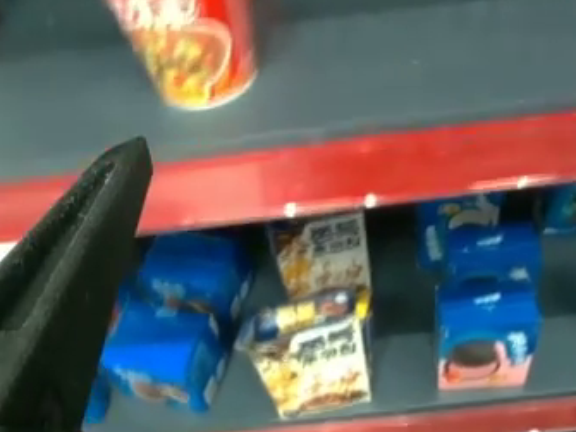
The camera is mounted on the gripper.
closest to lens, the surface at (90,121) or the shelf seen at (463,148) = shelf seen at (463,148)
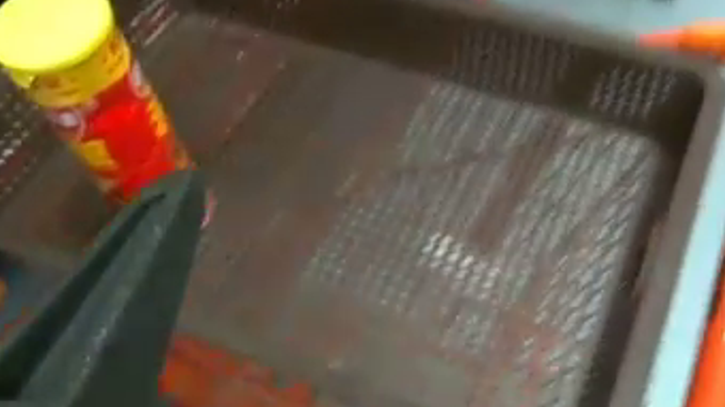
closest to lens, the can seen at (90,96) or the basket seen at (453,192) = can
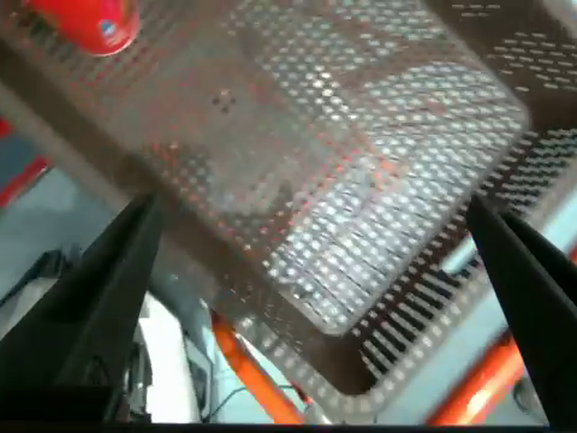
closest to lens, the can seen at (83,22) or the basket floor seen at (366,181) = can
